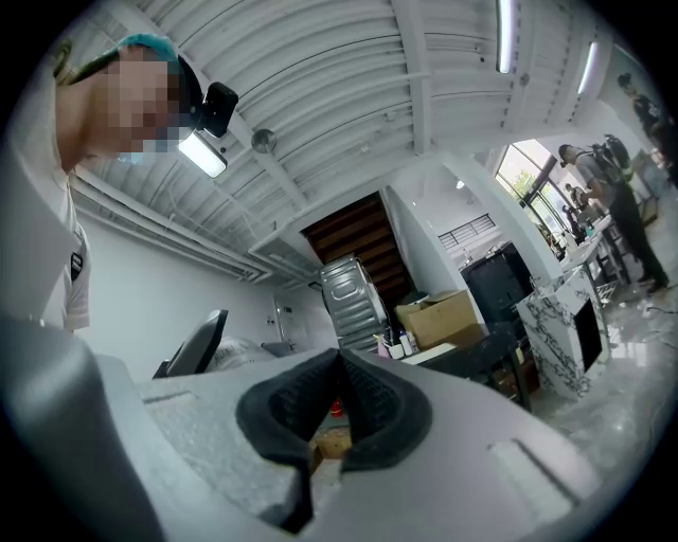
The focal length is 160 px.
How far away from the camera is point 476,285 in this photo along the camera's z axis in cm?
137.6

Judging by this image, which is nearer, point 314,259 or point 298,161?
point 298,161

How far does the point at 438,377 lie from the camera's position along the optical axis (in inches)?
2.64

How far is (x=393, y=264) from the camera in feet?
9.46

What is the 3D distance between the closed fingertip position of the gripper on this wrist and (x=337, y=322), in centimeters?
163.6

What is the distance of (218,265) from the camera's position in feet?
6.82

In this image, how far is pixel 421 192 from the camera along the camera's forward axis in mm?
6401

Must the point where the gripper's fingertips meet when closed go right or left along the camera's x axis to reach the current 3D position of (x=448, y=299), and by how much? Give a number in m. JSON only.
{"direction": "right", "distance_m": 0.861}

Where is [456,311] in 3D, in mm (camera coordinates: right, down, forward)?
(907, 319, 1085)

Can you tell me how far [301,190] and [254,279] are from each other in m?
1.79

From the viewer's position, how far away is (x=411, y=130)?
59.31 inches

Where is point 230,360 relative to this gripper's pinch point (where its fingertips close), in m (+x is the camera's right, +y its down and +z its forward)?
(-0.084, 0.021, 0.001)

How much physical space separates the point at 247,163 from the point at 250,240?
123.0cm

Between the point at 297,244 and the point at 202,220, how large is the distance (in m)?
1.39

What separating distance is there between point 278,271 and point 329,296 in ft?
5.34

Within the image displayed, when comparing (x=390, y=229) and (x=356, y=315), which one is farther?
(x=390, y=229)

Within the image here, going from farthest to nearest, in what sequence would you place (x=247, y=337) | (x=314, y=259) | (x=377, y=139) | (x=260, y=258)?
1. (x=314, y=259)
2. (x=260, y=258)
3. (x=247, y=337)
4. (x=377, y=139)

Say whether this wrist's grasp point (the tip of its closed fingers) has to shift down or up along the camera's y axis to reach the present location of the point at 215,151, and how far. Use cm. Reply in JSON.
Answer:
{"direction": "up", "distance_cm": 99.1}

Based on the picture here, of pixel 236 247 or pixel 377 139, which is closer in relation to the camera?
pixel 377 139

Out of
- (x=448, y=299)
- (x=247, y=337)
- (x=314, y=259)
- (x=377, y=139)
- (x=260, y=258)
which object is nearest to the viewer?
(x=448, y=299)

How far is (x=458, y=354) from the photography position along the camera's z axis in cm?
66.2

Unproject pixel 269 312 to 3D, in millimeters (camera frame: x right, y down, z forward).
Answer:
(-1355, 796, 2877)

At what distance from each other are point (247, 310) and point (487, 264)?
3.37 m

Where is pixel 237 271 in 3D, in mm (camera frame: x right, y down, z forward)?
(-1706, 5, 2409)

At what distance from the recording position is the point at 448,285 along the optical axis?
151.7 cm

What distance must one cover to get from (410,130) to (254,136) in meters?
1.77

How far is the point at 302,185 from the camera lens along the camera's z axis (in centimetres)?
185.0
